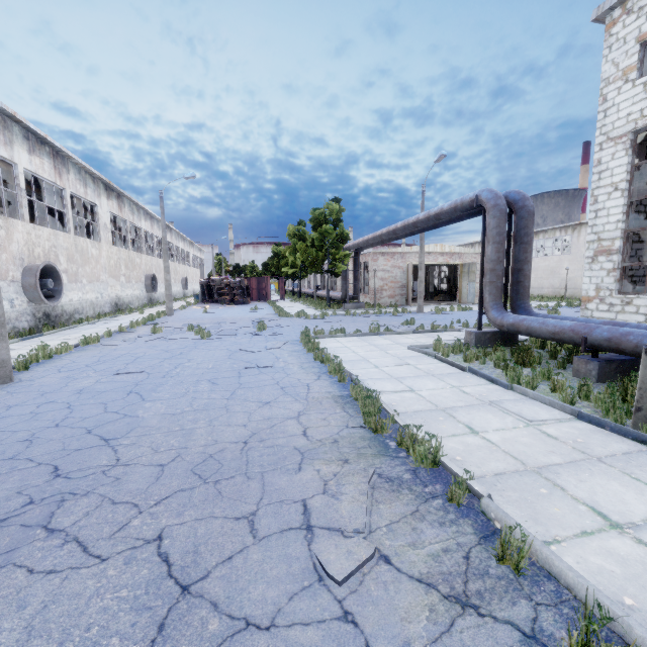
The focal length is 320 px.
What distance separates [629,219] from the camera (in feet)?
34.6

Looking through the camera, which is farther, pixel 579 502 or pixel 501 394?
pixel 501 394

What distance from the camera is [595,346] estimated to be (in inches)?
286

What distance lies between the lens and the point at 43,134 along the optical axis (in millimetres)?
16484

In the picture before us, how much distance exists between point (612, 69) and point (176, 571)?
16986mm

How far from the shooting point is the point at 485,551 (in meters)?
2.82

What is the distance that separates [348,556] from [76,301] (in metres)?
23.1

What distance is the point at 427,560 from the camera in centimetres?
273

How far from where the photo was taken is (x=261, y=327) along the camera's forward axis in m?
15.6

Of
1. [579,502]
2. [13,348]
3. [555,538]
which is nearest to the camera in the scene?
[555,538]

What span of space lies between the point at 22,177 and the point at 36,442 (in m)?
17.0

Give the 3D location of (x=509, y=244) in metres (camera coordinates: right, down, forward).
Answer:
(6.40, -2.74, 11.16)

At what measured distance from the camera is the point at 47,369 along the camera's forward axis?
916 centimetres

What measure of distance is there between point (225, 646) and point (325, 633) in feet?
2.13

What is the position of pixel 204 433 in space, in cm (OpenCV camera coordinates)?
(-188, 174, 512)

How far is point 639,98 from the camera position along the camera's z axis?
32.7ft

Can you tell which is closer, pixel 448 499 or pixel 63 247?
pixel 448 499

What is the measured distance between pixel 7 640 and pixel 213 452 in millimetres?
2461

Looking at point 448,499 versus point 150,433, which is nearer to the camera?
point 448,499

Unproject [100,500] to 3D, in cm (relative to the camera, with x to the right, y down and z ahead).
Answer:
(-244, 195, 355)

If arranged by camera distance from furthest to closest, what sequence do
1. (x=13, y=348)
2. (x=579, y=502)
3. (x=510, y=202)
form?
(x=13, y=348), (x=510, y=202), (x=579, y=502)

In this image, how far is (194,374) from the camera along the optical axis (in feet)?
27.7

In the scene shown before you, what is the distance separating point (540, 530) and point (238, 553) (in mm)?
2801
